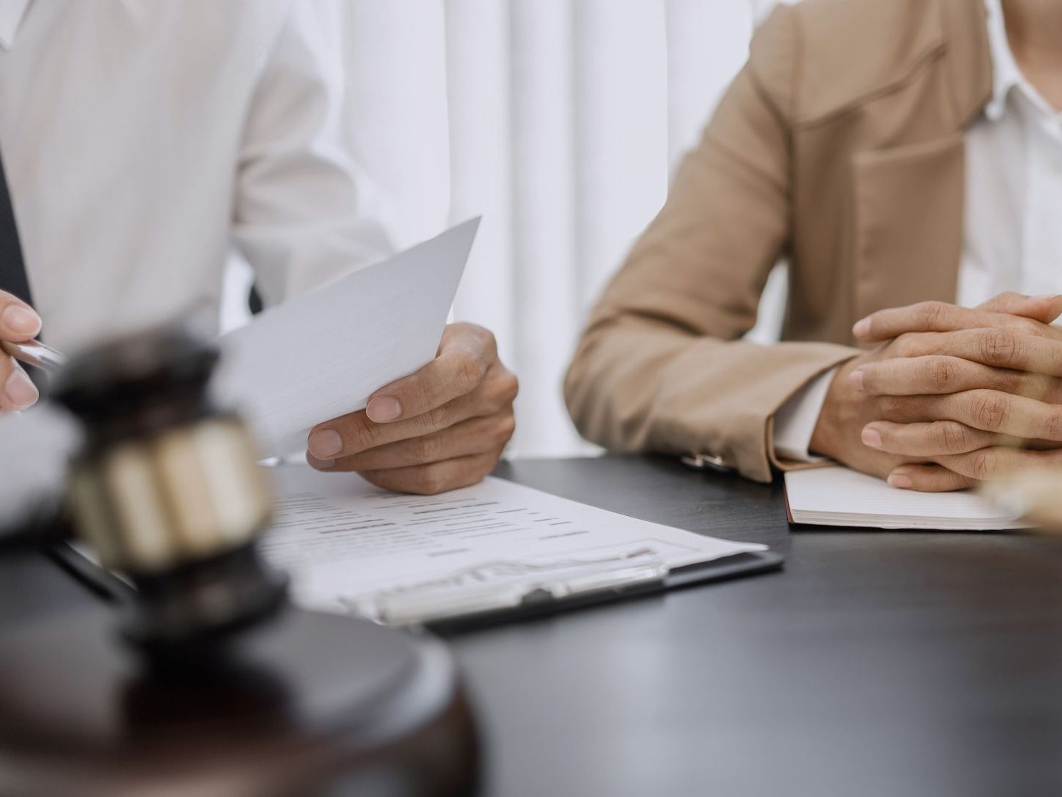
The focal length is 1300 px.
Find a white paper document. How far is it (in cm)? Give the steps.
Position in the image: (460, 545)
Edges: (261, 545), (764, 545)
Size in the image = 764 - 261 = 503 px
True size ≈ 22.9 cm
Depth = focal length · true size / size in the image = 1300 · 22.9 / 503 = 59.2 cm
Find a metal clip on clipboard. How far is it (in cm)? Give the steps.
Position in the image: (514, 591)
Edges: (352, 611), (666, 568)
Size in the image = √((666 - 352)² + (611 - 568)²) = 317 px
True size ≈ 12.8 cm
Depth = focal length · true size / size in the image = 1300 · 12.8 / 317 = 52.5 cm
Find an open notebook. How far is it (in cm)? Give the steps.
Position in the image: (884, 503)
Edges: (786, 491), (1026, 526)
Size in the image = √((1026 - 786)² + (526 - 491)²) = 243 px
True size ≈ 12.8 cm
Depth = focal length · true size / size in the image = 1300 · 12.8 / 243 = 68.5 cm
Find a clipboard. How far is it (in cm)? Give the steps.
Position in the image: (497, 614)
Edges: (77, 580), (777, 569)
Size in the image = √((777 - 77)² + (580 - 569)²) = 700 px
True size ≈ 29.2 cm
Depth = focal length · true size / size in the image = 1300 · 29.2 / 700 = 54.2 cm
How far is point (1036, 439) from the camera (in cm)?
74.7
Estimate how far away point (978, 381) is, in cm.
74.7
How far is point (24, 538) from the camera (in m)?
0.667
